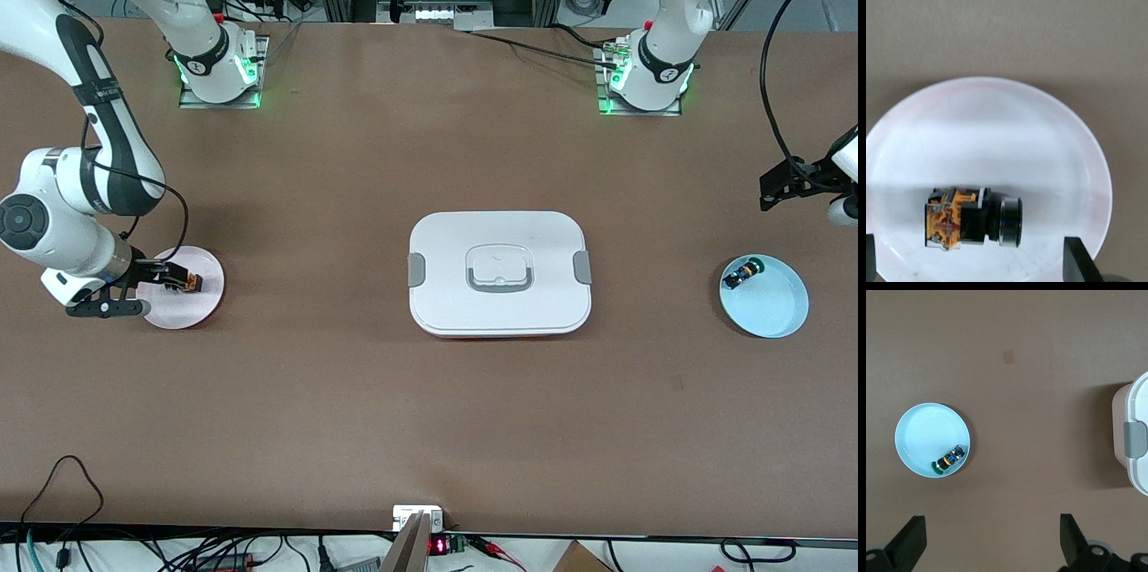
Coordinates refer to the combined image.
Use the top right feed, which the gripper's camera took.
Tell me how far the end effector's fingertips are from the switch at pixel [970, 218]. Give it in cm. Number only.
5.0
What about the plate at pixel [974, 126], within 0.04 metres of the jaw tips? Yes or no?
No
